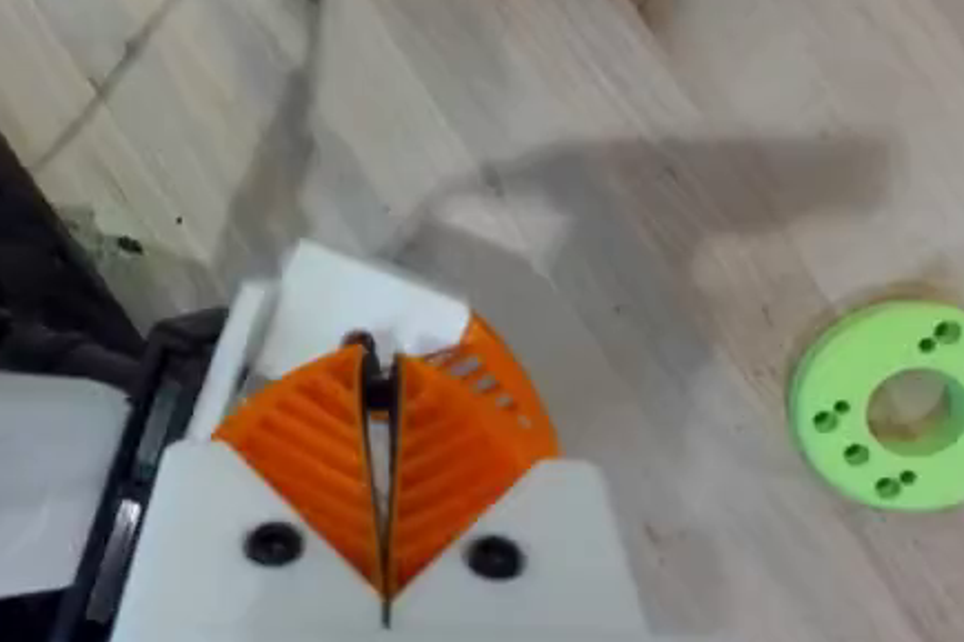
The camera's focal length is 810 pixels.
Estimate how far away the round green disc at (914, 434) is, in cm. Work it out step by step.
Actual size ~ 8.8 cm
Endpoints: (914, 303), (914, 509)
Apparent size = 509 - 303 = 206 px
Depth = focal length * actual size / apparent size = 810 * 8.8 / 206 = 34.6 cm
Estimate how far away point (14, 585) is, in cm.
20.9
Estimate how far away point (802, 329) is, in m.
0.357
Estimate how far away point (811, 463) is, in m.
0.362
